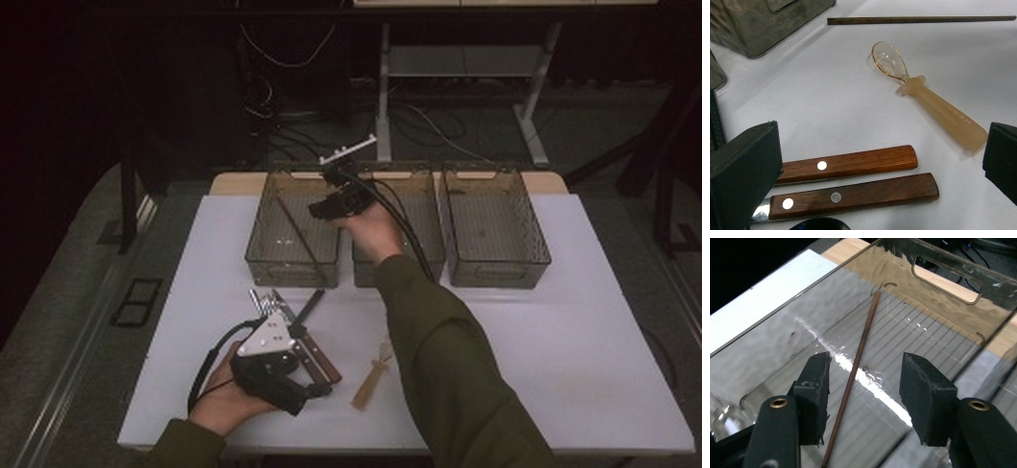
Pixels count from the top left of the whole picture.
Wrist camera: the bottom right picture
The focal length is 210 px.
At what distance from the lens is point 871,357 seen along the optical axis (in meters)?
0.243

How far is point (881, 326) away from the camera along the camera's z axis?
264 mm

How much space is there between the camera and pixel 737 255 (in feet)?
1.093

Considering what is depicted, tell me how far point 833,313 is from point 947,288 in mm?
138

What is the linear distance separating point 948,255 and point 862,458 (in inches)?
8.45

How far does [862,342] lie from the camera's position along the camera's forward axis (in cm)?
25.1

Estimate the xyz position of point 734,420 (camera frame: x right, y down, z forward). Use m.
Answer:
(-0.117, 0.062, 0.179)

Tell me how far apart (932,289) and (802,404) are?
239mm

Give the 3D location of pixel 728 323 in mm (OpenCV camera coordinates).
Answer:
(-193, -42, 281)

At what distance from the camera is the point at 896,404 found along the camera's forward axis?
0.214m

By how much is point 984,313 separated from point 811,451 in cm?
22.6

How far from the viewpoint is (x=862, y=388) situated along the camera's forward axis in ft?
0.733

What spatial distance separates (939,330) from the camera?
0.257 m

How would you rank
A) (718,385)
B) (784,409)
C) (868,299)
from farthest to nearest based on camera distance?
1. (868,299)
2. (718,385)
3. (784,409)

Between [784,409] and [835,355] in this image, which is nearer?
[784,409]

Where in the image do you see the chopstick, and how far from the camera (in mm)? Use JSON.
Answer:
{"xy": [858, 363], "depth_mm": 238}

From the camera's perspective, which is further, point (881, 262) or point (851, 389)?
point (881, 262)

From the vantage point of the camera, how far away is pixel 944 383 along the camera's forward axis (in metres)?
0.074
